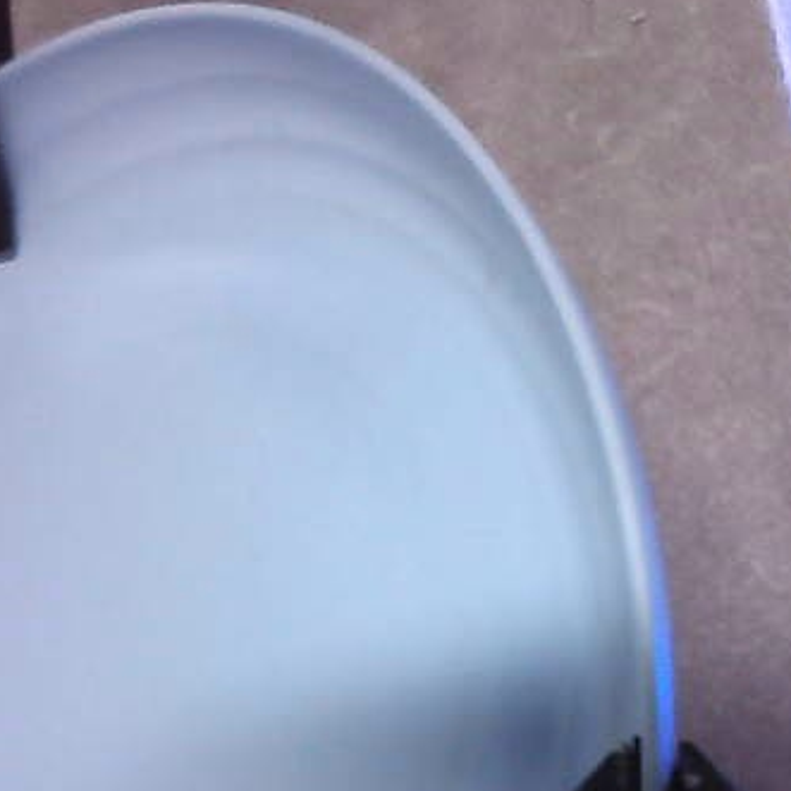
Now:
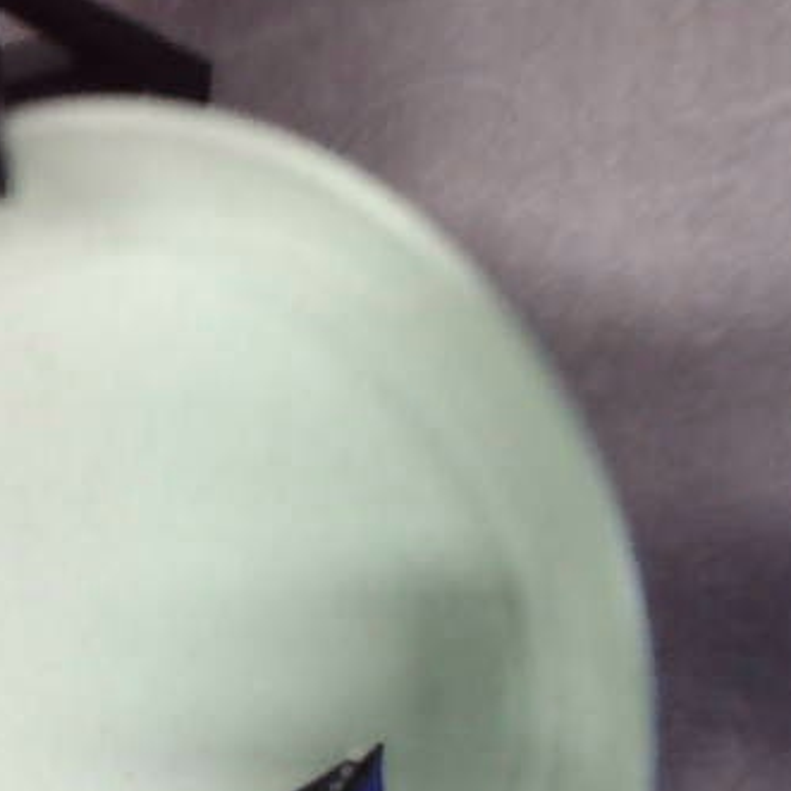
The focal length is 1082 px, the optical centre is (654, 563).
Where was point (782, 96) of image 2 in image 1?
[641, 378]
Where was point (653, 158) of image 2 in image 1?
hidden
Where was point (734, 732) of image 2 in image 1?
out of view
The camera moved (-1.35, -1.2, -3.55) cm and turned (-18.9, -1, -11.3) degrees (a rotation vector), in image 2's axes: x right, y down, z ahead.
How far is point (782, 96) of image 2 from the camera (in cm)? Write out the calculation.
In image 1: (641, 378)
Lens distortion: small
Without the rotation = (641, 378) rotated by (18.9, 1, 11.3) degrees = (739, -21)
Parallax in y = -21 - 96 = -117 px
Pixels from centre = -21 - 563 = -584 px
Depth = (focal length * move down - pixels from centre * move ahead) / parallax = (1082 * (-1.2) - (-584) * (-3.55)) / (-117) = (-1298.4 - 2073.2) / (-117) = -3371.6 / (-117) = 28.8 cm
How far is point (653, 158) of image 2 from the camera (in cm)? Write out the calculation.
In image 1: hidden, so can't triangulate
Depth by eye: about 29.7 cm
